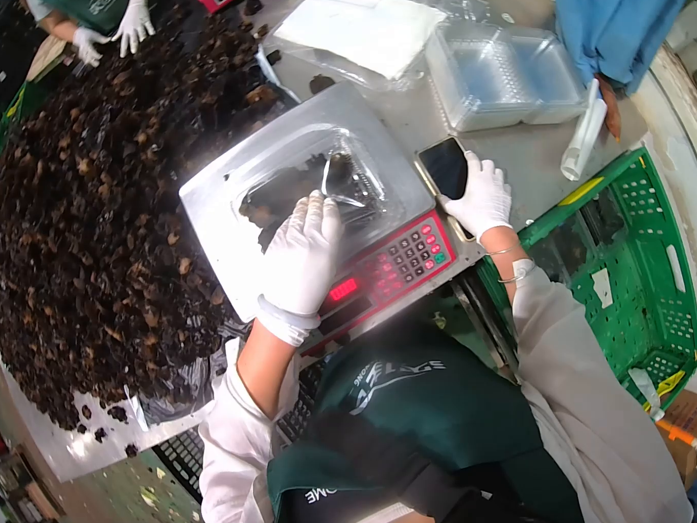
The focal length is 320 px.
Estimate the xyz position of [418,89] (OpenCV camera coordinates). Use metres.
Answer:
(0.117, -0.304, 0.484)

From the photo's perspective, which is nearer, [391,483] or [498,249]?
[391,483]

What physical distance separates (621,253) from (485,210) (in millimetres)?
539

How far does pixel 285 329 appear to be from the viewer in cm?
30.2

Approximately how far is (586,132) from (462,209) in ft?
0.959

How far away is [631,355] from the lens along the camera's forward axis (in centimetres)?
57.9

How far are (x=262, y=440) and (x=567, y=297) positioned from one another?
398mm

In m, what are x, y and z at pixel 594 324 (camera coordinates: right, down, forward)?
(0.608, 0.165, 0.597)

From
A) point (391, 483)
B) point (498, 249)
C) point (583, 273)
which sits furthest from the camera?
point (583, 273)

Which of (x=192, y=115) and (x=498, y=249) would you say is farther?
(x=192, y=115)

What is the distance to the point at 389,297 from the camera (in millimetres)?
453

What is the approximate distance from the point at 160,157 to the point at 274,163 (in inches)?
9.30

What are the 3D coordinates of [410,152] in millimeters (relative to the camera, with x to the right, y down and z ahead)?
(99, -177, 482)

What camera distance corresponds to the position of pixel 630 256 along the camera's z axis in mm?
566

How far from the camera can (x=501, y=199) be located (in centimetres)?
40.3

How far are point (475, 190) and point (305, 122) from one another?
0.837 ft

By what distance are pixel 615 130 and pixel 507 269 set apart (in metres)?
0.428

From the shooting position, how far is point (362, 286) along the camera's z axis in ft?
1.425

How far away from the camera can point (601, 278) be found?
58.7 centimetres

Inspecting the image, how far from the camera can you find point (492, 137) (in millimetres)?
468

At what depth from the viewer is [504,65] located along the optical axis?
1.315 ft

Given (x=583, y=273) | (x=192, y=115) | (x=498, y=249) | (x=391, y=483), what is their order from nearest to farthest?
(x=391, y=483)
(x=498, y=249)
(x=192, y=115)
(x=583, y=273)
